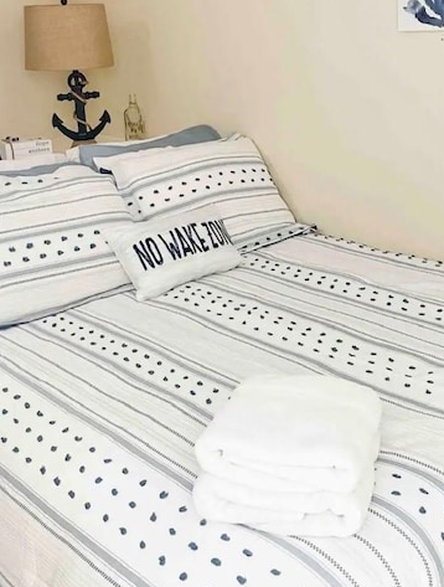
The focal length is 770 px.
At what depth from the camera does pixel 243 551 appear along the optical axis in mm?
1172

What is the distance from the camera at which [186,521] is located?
125 cm

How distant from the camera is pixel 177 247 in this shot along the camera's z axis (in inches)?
88.7

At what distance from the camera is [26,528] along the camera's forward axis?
144 centimetres

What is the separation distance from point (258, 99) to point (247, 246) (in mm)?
562

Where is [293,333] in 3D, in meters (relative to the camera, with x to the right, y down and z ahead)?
(0.17, 0.09, 1.88)

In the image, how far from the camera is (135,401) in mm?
1613

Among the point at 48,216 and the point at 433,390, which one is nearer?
the point at 433,390

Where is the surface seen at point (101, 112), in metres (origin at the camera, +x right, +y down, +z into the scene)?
(-0.53, -0.79, 3.31)

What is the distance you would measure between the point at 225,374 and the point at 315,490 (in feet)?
1.79

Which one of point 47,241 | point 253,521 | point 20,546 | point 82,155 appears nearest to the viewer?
point 253,521

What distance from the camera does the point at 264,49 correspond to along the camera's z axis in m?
2.60

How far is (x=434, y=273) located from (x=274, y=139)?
835 millimetres

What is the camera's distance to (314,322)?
6.35 ft

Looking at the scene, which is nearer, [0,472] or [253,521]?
[253,521]

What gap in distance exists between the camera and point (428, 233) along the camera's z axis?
7.77 feet

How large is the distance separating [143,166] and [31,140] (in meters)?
0.68

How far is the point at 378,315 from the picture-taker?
1944 millimetres

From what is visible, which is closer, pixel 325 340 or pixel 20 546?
pixel 20 546

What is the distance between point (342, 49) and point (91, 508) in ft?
5.43

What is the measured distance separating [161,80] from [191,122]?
22 centimetres

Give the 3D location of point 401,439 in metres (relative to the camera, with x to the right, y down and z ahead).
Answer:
(0.32, 0.26, 1.39)

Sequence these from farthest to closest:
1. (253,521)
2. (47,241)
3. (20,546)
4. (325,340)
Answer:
1. (47,241)
2. (325,340)
3. (20,546)
4. (253,521)
